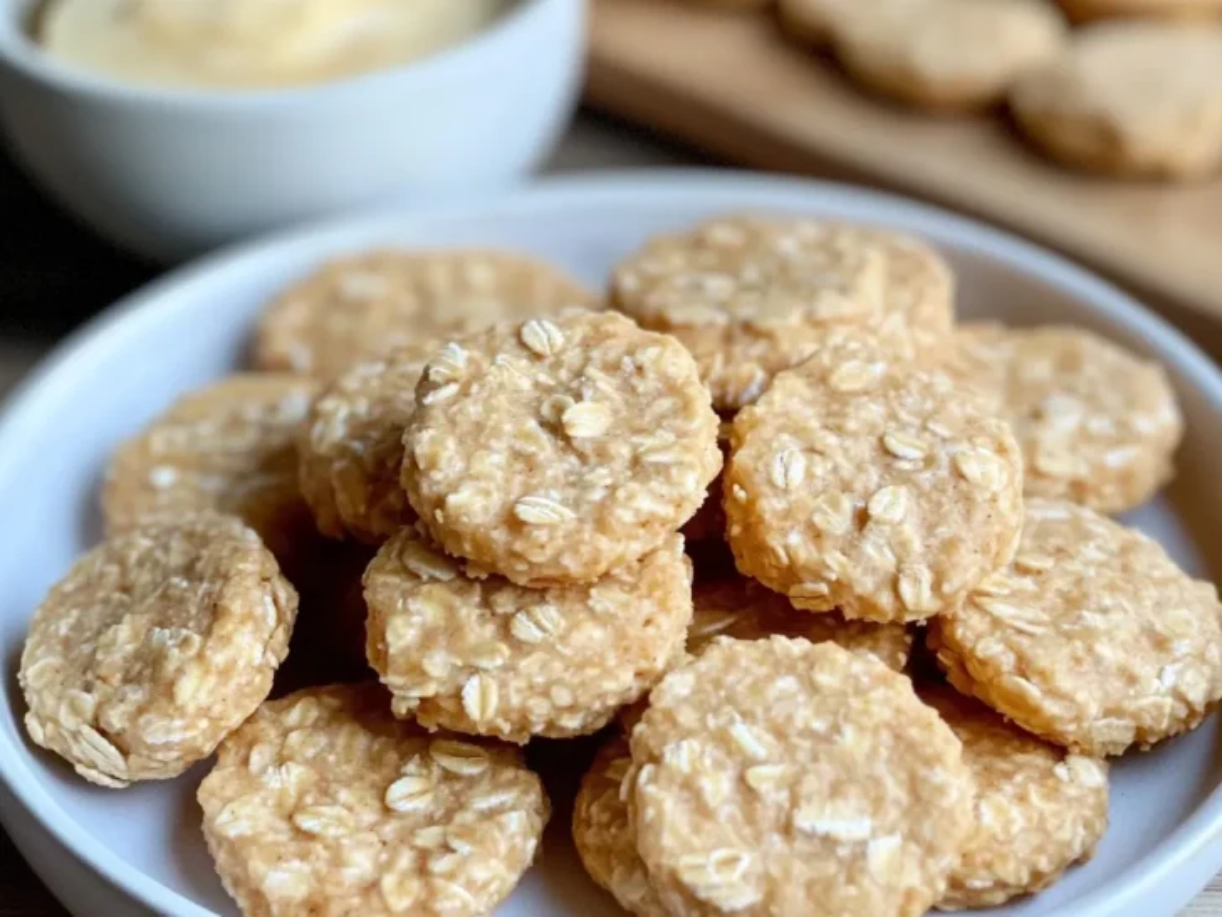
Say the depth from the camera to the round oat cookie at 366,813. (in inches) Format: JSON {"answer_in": 12.0}
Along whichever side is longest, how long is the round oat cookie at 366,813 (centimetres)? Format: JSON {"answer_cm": 4.8}
